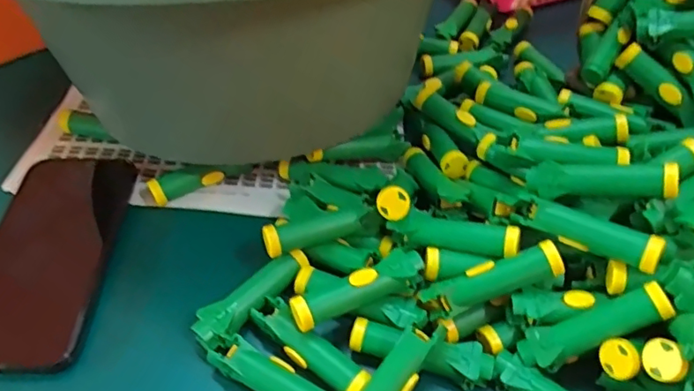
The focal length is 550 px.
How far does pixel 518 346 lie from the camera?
31.1cm

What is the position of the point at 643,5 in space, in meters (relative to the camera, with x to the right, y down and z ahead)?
(0.212, -0.136, 0.392)

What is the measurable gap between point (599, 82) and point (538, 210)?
144mm

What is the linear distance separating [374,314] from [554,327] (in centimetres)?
10.1

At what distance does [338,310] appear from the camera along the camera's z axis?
31.7cm

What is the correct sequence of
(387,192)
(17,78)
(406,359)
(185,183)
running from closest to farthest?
1. (406,359)
2. (387,192)
3. (185,183)
4. (17,78)

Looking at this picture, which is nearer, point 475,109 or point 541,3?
point 475,109

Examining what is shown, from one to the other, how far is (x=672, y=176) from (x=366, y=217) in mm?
177

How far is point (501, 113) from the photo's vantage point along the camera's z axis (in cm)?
42.4

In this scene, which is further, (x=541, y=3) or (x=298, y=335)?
(x=541, y=3)

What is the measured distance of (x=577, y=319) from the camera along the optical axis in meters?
0.303

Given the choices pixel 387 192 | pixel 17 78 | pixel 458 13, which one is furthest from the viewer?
pixel 458 13

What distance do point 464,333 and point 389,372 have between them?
59mm

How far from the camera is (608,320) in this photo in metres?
0.295

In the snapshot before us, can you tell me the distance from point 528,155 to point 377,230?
108mm

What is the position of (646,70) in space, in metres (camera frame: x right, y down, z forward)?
(0.214, -0.089, 0.392)

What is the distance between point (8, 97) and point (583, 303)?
49.4 centimetres

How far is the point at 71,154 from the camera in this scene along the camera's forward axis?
0.437 metres

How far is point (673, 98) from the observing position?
0.387 m

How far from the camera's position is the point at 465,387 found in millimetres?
313

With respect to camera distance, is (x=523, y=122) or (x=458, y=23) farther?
(x=458, y=23)

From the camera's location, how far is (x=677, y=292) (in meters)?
0.280

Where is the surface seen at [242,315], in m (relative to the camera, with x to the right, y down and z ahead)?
(-0.063, 0.072, 0.330)
